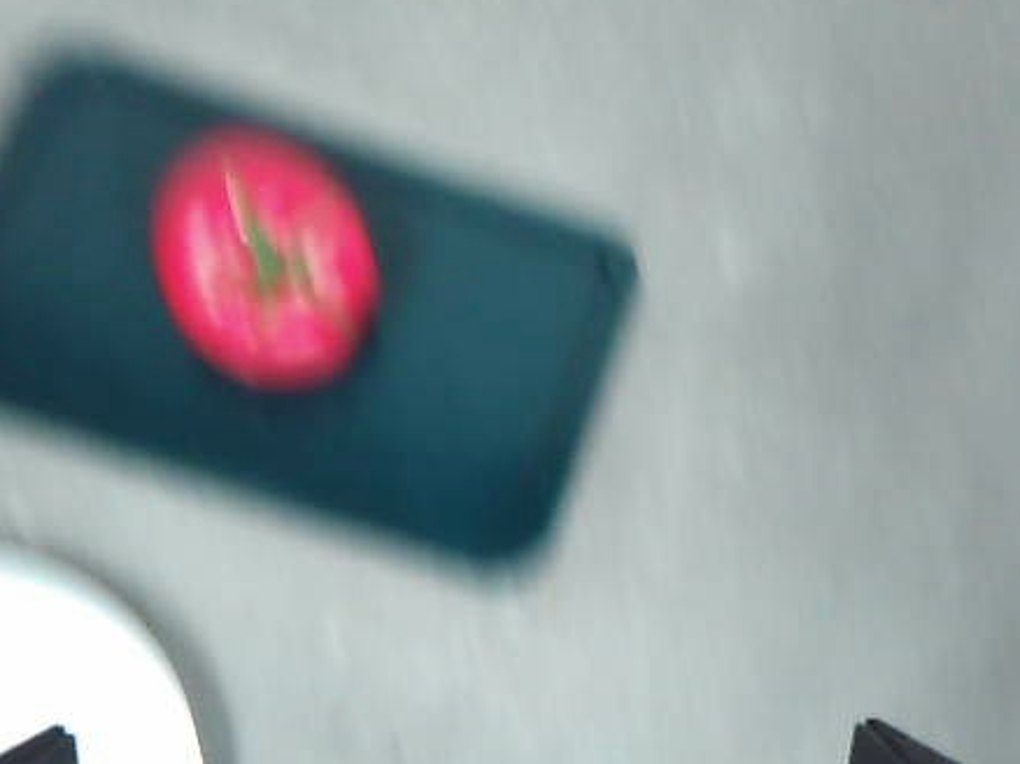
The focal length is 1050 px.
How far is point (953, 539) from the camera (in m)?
0.443
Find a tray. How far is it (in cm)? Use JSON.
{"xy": [469, 394], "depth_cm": 42.6}
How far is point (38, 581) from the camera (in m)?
0.381
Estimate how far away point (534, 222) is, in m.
0.441
